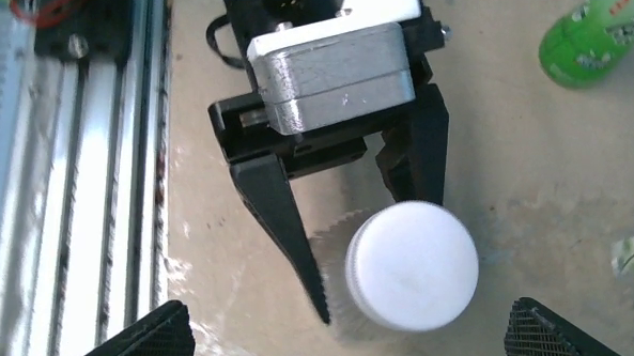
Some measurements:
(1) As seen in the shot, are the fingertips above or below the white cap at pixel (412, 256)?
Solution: below
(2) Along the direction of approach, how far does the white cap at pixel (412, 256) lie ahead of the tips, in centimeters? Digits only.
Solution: 3.1
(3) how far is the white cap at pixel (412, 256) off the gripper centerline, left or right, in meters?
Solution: right: 0.019
